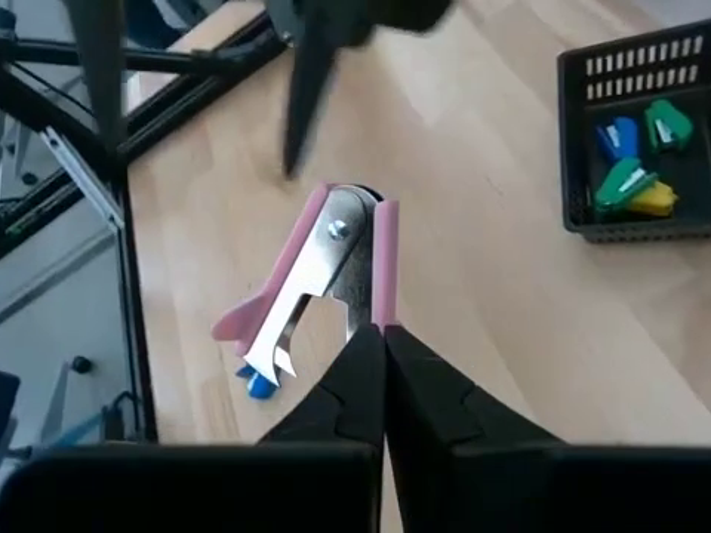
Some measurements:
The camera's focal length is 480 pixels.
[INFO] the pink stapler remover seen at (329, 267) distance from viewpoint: 13.2 cm
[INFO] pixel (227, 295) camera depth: 50.0 cm
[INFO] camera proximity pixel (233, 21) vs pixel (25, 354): Pixel (233, 21)
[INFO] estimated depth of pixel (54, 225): 70.9 cm
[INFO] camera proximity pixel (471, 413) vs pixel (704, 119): Pixel (471, 413)
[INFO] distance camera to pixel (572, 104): 37.8 cm
